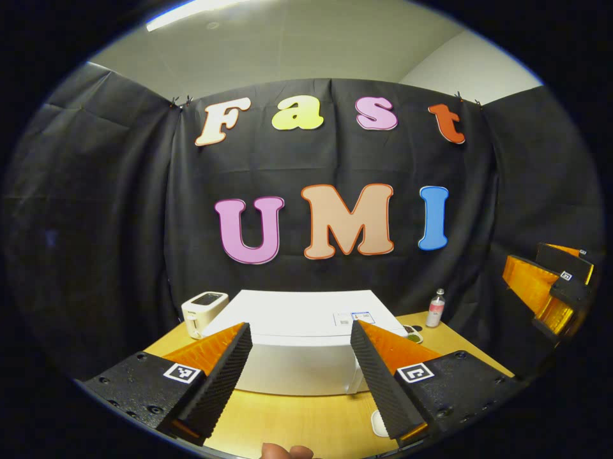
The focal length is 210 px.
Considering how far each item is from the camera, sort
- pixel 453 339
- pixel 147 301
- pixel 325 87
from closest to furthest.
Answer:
pixel 453 339 → pixel 147 301 → pixel 325 87

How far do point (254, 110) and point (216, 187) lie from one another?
1.509ft

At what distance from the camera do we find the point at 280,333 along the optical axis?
1.112ft

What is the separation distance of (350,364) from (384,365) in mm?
338

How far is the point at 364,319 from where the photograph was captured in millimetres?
381

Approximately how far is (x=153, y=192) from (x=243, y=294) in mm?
702

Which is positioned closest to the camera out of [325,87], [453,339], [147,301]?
[453,339]

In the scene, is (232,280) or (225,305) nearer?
(225,305)

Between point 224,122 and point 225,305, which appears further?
point 224,122

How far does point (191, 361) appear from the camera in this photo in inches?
2.91

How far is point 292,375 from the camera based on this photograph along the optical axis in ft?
1.05

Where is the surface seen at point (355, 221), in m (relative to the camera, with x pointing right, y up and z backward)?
(0.188, 0.035, -0.761)

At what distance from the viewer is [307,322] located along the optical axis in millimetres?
384

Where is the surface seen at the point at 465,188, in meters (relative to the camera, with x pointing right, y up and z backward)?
(0.734, 0.221, -0.716)

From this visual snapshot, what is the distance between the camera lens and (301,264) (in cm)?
78.2

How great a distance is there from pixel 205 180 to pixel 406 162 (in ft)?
2.87

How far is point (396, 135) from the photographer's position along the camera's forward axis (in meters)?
0.76

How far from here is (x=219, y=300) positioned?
656mm

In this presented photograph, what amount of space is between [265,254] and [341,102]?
2.802 ft

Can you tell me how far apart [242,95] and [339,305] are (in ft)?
3.72

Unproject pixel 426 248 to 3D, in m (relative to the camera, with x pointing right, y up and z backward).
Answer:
(0.498, -0.088, -0.742)

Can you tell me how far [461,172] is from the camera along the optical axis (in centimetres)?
71.9
